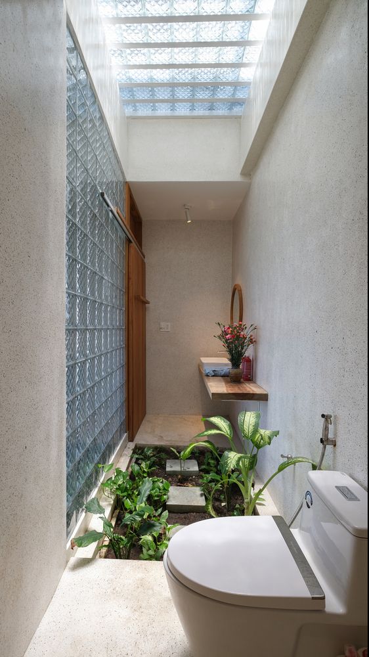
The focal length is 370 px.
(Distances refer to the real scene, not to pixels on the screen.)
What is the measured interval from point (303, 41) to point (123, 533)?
2.42 meters

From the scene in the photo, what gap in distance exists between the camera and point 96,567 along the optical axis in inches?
60.2

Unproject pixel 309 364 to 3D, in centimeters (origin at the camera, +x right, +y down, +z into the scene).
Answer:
(51, 15, 150)

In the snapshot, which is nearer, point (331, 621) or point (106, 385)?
point (331, 621)

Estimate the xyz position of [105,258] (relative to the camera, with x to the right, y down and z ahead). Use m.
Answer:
(-0.48, -0.42, 2.24)

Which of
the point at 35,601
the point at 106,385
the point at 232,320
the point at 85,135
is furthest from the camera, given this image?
the point at 232,320

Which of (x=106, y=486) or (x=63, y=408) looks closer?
(x=63, y=408)

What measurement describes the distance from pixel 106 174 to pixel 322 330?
1.67m

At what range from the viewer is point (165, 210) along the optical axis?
3.77 meters

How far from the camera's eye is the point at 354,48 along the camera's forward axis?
1.12 m

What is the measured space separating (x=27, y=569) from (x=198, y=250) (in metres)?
3.39

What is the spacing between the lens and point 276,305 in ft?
6.73

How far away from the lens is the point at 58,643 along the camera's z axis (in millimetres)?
1160

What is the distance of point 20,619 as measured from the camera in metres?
1.07

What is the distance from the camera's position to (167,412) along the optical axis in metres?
4.04

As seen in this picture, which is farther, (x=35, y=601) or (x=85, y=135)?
(x=85, y=135)

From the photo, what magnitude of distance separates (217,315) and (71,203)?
2627 millimetres

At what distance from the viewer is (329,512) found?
1005 mm

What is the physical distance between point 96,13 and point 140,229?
7.18 ft

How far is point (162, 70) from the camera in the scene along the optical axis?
2.39 metres

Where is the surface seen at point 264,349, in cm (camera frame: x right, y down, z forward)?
(51, 13, 236)

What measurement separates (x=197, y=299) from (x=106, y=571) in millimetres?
2887

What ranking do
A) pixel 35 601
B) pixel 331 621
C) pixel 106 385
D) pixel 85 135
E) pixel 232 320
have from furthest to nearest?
pixel 232 320, pixel 106 385, pixel 85 135, pixel 35 601, pixel 331 621
